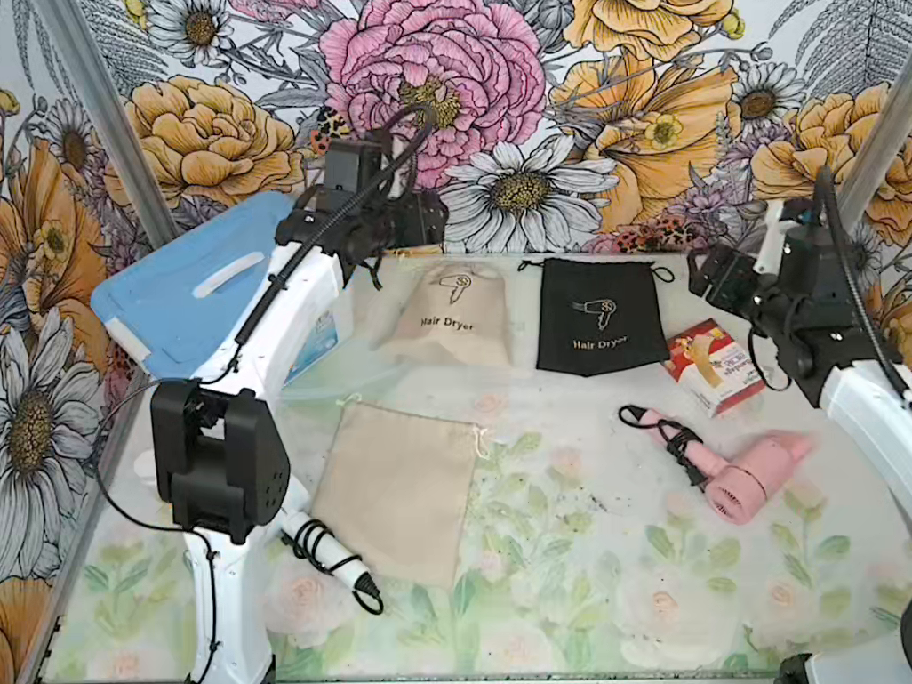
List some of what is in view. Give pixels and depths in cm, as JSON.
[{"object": "black hair dryer pouch", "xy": [601, 313], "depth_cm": 115.6}]
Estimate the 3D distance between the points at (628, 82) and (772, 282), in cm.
43.5
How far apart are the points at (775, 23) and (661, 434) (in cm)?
60.3
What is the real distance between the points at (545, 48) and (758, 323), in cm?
51.5
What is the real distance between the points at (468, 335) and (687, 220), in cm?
47.9
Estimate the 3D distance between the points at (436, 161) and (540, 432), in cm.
47.7
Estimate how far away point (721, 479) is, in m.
0.926
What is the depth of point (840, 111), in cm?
105.3
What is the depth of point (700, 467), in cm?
94.3
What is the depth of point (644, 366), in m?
1.059
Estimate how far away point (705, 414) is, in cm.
102.9
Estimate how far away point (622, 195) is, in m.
1.182
